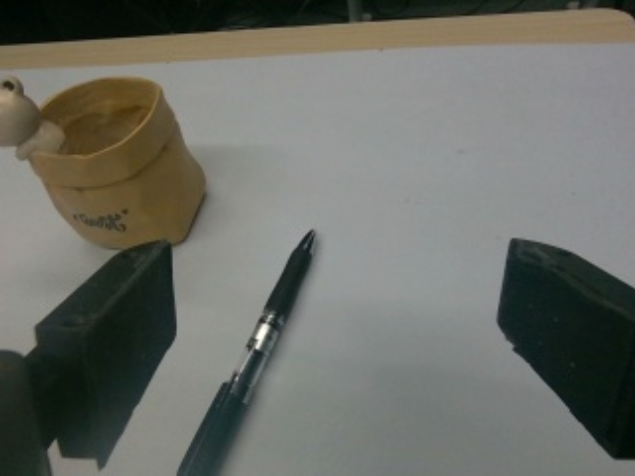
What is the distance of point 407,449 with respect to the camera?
16.5 centimetres

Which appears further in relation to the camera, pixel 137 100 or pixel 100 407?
pixel 137 100

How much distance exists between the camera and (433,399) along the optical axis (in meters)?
0.175

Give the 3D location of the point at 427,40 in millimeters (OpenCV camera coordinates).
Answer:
(97, -175, 384)

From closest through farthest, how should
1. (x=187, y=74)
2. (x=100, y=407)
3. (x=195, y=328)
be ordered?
(x=100, y=407)
(x=195, y=328)
(x=187, y=74)

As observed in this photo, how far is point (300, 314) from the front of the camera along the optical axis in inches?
8.21

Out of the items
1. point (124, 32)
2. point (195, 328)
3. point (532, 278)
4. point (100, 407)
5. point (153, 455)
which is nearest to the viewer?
point (100, 407)

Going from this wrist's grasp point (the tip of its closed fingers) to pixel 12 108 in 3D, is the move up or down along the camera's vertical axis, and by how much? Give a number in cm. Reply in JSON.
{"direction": "up", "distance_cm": 6.5}

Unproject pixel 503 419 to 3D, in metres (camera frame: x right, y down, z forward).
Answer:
(0.070, 0.069, 0.167)

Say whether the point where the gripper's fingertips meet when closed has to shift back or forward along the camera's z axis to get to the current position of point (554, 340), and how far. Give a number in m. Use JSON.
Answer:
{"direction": "back", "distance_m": 0.031}

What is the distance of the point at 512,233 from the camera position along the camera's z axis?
22.1 centimetres

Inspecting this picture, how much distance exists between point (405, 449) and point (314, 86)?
26.0 cm

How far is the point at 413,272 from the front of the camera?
0.215 meters

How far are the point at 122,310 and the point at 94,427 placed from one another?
0.018 meters

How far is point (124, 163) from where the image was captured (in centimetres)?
19.9

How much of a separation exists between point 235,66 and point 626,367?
1.205ft

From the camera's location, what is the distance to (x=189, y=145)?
30.9 cm

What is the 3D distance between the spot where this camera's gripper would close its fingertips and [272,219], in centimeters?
14.2

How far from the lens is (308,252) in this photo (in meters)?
0.223

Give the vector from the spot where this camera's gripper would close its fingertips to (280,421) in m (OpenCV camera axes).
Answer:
(-0.019, 0.070, 0.065)

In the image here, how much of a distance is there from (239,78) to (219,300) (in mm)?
216

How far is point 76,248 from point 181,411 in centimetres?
13.5

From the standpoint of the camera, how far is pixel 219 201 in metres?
0.267

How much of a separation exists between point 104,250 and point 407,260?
0.178 m

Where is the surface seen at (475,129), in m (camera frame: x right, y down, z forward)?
(0.098, -0.067, 0.273)

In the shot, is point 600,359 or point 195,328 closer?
point 600,359
